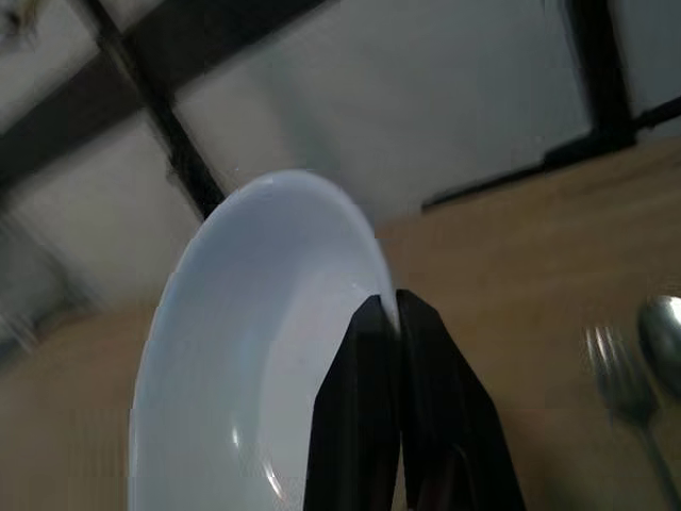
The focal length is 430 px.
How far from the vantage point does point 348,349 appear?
80mm

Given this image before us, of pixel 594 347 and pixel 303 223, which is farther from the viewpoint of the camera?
pixel 594 347

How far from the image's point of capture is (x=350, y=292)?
143 mm

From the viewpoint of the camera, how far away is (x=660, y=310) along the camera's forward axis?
0.212 m

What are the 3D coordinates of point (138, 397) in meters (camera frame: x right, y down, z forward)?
(-0.085, 0.062, 0.178)

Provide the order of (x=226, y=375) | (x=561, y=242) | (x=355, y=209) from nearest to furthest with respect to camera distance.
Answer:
1. (x=355, y=209)
2. (x=226, y=375)
3. (x=561, y=242)

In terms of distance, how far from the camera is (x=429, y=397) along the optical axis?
0.224ft

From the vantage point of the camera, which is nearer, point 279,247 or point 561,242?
point 279,247

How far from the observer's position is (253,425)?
16.5 centimetres

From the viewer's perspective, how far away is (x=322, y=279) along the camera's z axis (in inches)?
6.06

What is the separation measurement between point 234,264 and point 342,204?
0.232ft

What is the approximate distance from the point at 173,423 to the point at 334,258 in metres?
0.096

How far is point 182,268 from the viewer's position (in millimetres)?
178

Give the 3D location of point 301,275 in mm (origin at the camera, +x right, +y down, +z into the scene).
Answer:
(-15, 10, 160)

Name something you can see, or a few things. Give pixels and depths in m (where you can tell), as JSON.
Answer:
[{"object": "fork", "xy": [628, 395]}, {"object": "spoon", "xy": [662, 325], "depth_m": 0.205}]

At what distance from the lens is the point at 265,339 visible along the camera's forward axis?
173mm

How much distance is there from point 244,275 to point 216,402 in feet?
0.173
